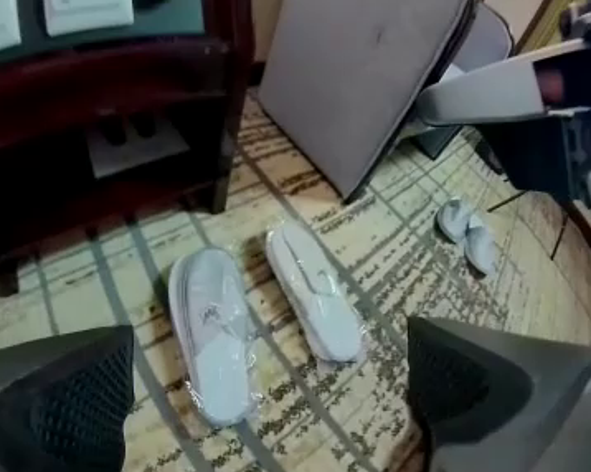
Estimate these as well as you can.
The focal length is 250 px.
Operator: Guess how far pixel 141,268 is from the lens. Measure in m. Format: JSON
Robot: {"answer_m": 0.429}
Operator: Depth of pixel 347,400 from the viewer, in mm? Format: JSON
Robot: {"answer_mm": 431}
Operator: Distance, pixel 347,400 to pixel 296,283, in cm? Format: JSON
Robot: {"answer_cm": 24.2}
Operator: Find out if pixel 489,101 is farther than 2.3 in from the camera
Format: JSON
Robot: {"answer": true}
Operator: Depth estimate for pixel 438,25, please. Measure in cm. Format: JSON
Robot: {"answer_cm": 32.3}
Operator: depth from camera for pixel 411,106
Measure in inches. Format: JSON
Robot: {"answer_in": 17.6}
